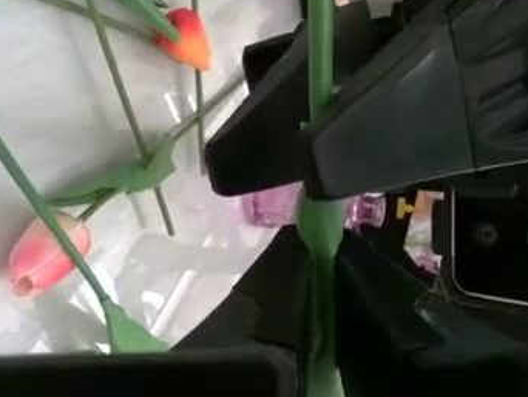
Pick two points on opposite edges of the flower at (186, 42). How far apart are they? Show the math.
Real span ≈ 3.3 cm
Opposite edges: (178, 61), (199, 17)
Apparent span = √((199 − 178)² + (61 − 17)²) = 49 px
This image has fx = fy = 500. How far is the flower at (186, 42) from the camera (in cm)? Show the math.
Distance from the camera = focal length × real span ÷ apparent span = 500 × 3.3 ÷ 49 = 33.7 cm
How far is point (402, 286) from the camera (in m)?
0.075
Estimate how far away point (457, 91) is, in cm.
9.4
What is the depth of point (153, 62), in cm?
33.9
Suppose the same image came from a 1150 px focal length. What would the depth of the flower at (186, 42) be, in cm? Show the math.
Distance from the camera = focal length × real span ÷ apparent span = 1150 × 3.3 ÷ 49 = 77.4 cm
